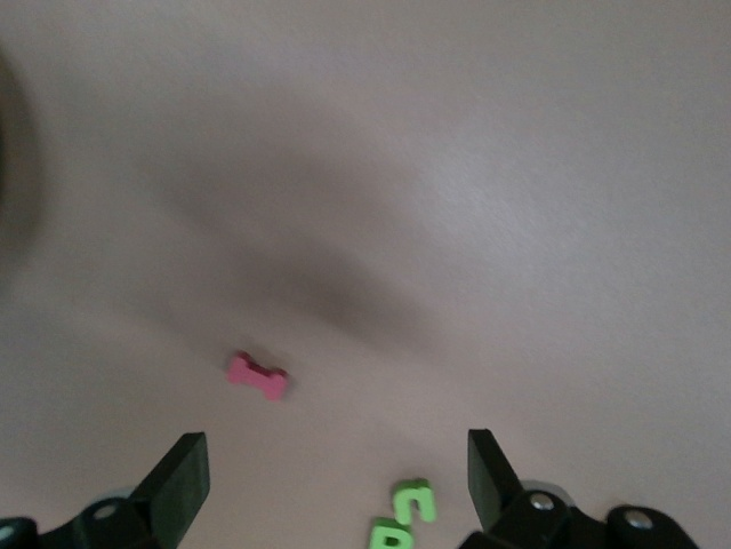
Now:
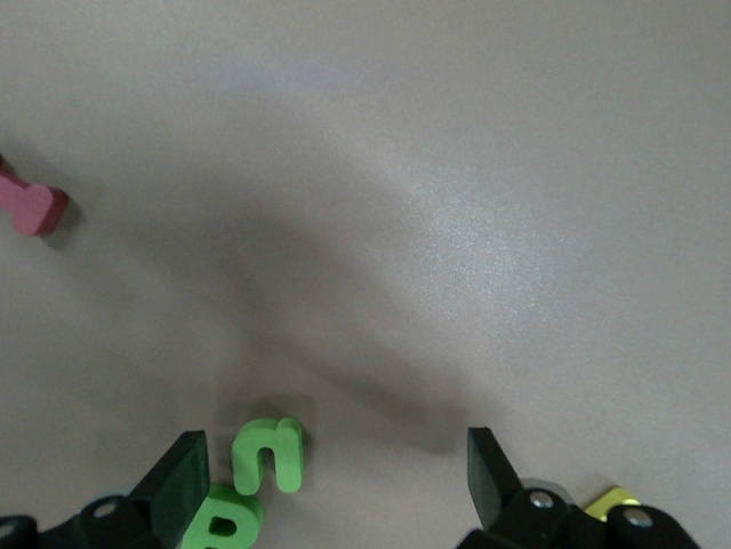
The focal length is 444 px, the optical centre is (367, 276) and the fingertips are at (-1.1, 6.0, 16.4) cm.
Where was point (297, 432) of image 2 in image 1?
[430, 489]
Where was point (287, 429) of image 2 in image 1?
[424, 487]
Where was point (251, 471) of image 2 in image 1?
[406, 511]
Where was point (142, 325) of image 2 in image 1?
[328, 436]
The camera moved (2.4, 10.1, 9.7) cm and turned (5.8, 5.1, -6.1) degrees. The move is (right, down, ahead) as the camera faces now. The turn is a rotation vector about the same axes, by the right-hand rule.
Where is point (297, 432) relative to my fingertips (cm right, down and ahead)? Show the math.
Match in image 1: (430, 489)
Lens distortion: small
Without the rotation = (430, 489) rotated by (-5.8, -5.1, 6.1) degrees = (366, 549)
Disparity in y = 549 - 432 = 117 px
Pixels from centre = 549 - 276 = 273 px
Depth = (focal length * move down - pixels from centre * move ahead) / disparity = (444 * 10.1 - 273 * 9.7) / 117 = (4484.4 - 2648.1) / 117 = 1836.3 / 117 = 15.7 cm
Right of the camera = (x - centre x) * depth / focal length = (297 - 367) * 15.7 / 444 = -2.5 cm
Down from the camera = (y - centre y) * depth / focal length = (432 - 276) * 15.7 / 444 = 5.5 cm
From the fingertips = (right, down, depth) - fingertips = (-2.5, 5.5, 15.7) - (-1.1, 6.0, 16.4) = (-1.4, -0.5, -0.7) cm
If I closed now, would that point be between the fingertips? yes
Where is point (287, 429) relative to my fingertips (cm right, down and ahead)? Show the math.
Match in image 1: (424, 487)
Lens distortion: small
Without the rotation = (424, 487) rotated by (-5.8, -5.1, 6.1) degrees = (360, 547)
Disparity in y = 547 - 429 = 118 px
Pixels from centre = 547 - 276 = 271 px
Depth = (focal length * move down - pixels from centre * move ahead) / disparity = (444 * 10.1 - 271 * 9.7) / 118 = (4484.4 - 2628.7) / 118 = 1855.7 / 118 = 15.7 cm
Right of the camera = (x - centre x) * depth / focal length = (287 - 367) * 15.7 / 444 = -2.8 cm
Down from the camera = (y - centre y) * depth / focal length = (429 - 276) * 15.7 / 444 = 5.4 cm
From the fingertips = (right, down, depth) - fingertips = (-2.8, 5.4, 15.7) - (-1.1, 6.0, 16.4) = (-1.7, -0.6, -0.7) cm
If I closed now, would that point be between the fingertips? yes
